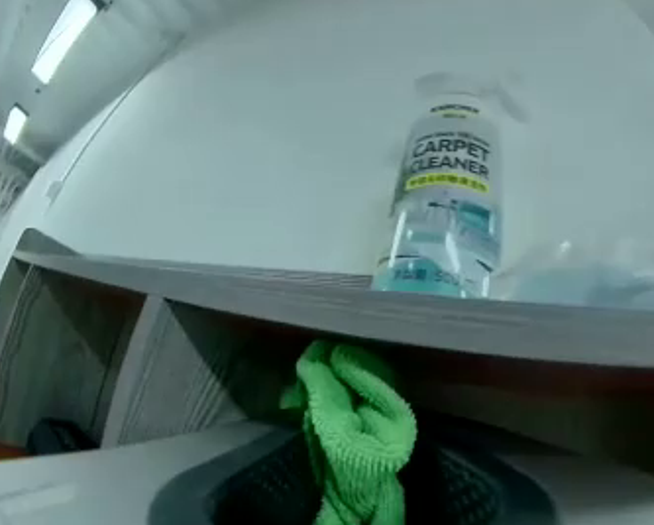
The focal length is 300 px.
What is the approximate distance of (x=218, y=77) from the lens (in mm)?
640

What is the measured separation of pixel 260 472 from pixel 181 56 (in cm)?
155.3

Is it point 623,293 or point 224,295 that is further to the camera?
point 623,293

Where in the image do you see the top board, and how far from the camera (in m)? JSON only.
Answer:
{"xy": [521, 323], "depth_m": 0.050}

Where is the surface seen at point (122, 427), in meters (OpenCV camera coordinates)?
(-0.074, 0.058, 0.089)

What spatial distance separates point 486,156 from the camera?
140 mm

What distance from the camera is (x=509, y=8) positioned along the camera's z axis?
0.311 metres

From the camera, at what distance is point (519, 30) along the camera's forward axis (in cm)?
27.9

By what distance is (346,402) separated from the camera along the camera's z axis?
7.9cm

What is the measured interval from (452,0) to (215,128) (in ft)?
1.533

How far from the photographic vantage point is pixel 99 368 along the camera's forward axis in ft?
1.064

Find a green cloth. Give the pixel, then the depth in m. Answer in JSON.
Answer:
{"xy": [348, 470], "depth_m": 0.064}

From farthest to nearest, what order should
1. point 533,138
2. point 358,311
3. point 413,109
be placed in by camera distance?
point 413,109, point 533,138, point 358,311

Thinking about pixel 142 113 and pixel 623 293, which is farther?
pixel 142 113

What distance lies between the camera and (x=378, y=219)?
0.795 feet

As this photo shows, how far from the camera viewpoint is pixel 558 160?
0.188 metres

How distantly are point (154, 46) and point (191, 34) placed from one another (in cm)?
60.6

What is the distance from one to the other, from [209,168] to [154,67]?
155.5 cm

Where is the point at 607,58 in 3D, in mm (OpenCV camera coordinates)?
(302, -232, 203)
